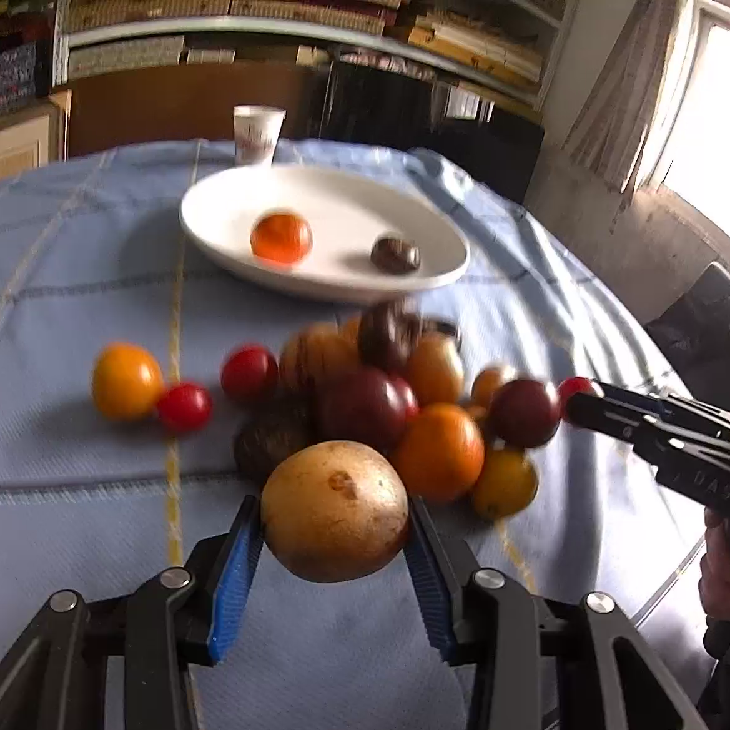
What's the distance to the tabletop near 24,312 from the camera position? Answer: 8.4 in
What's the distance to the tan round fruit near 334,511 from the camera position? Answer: 3.9 in
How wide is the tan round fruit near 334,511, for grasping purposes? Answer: 1.7 in
